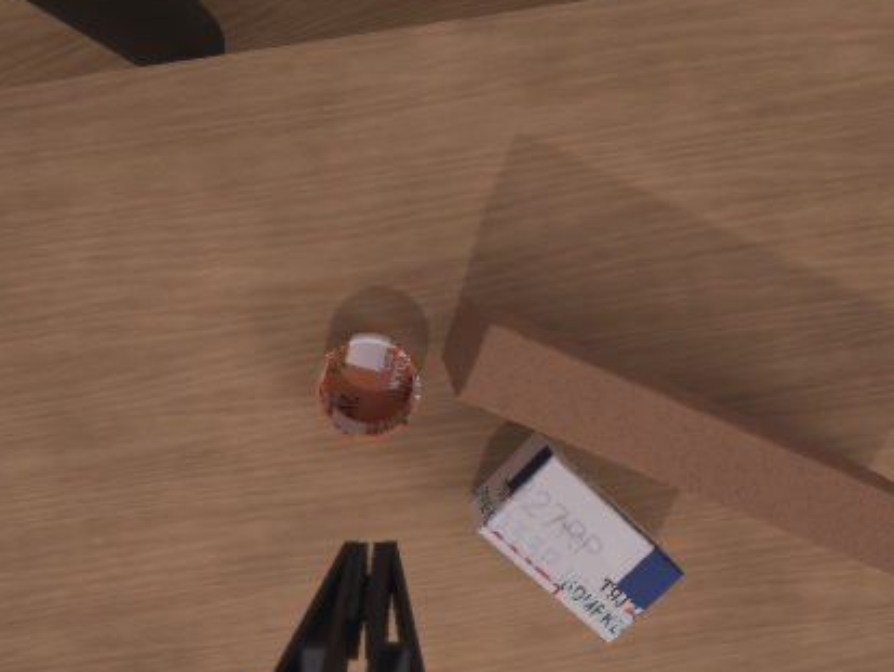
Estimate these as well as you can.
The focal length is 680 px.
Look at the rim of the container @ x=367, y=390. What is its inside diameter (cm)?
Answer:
Around 3.1 centimeters.
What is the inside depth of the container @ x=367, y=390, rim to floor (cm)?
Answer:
Around 1.4 centimeters.
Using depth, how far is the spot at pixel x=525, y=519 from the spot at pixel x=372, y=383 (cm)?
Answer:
Around 6.9 centimeters.
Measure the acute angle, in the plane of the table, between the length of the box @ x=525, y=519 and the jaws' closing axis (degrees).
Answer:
Around 43°.
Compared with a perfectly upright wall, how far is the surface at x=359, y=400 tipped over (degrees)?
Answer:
Around 90°.
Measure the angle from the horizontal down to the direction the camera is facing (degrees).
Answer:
Around 79°.
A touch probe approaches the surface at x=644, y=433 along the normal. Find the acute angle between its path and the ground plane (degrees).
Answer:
Around 90°.
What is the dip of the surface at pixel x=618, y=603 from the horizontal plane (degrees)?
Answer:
Around 0°.
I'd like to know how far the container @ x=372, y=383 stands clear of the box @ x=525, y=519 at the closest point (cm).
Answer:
Around 4.0 centimeters.
